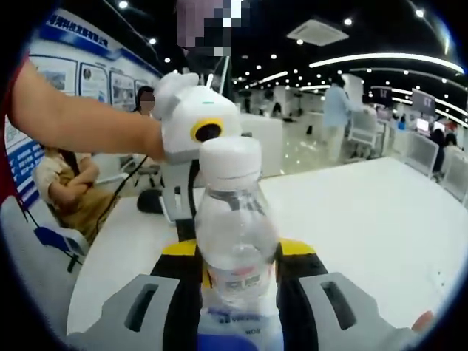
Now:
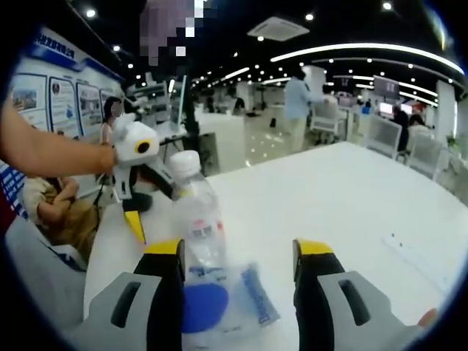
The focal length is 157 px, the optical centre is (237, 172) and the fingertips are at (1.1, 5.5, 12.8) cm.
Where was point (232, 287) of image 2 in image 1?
[263, 346]
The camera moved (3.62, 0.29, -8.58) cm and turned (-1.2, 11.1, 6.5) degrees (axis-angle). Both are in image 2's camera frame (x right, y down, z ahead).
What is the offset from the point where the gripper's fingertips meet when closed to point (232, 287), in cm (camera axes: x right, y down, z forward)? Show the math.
In image 1: (263, 346)
Lens distortion: too large to triangulate
Depth: about 16.8 cm
Right of the camera: about -0.7 cm
Down from the camera: about 15.3 cm
From the fingertips = (right, down, depth) - fingertips = (-0.7, 15.3, 16.8) - (1.1, 5.5, 12.8) = (-1.8, 9.8, 4.0) cm
Is that point where the fingertips would close? no
